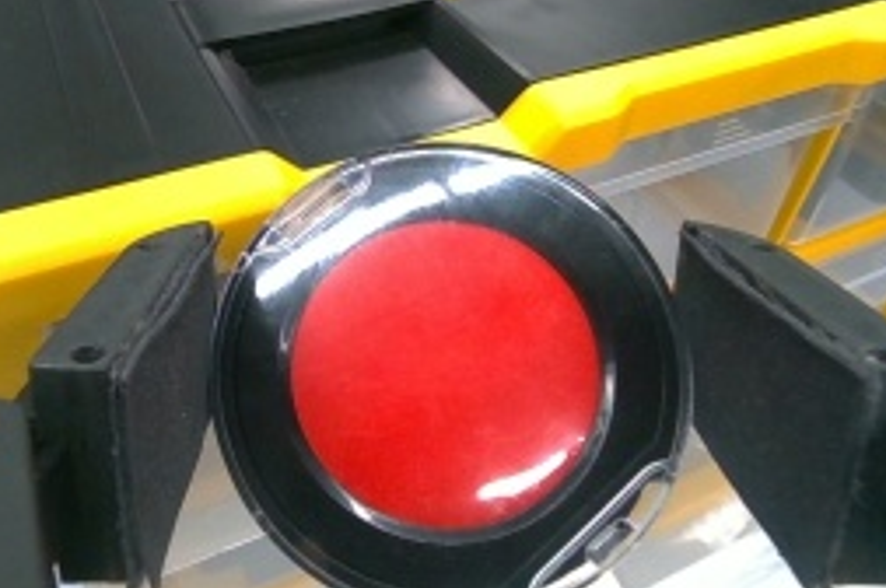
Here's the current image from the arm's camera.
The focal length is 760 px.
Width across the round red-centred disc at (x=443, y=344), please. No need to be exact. About 3 cm
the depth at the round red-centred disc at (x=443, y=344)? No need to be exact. About 8 cm
